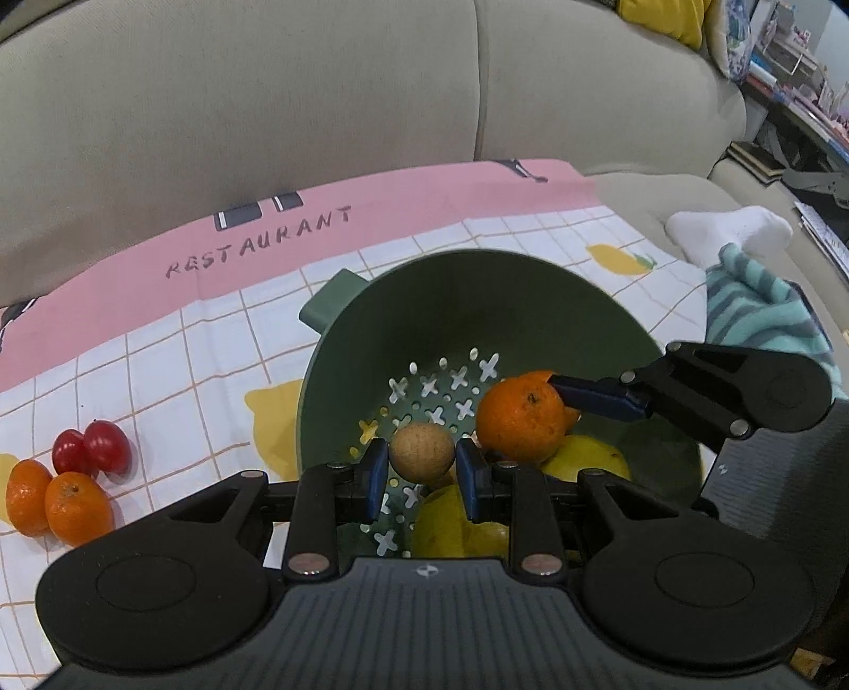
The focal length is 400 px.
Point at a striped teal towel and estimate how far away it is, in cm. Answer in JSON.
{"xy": [764, 308], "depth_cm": 24.9}
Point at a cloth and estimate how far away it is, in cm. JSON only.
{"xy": [186, 340], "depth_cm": 23.7}
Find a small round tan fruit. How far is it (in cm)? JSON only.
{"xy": [423, 453], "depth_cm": 14.6}
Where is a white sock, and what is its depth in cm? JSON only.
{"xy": [727, 231], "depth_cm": 38.6}
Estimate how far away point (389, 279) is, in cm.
18.0
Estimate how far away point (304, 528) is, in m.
0.072
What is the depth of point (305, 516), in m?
0.077
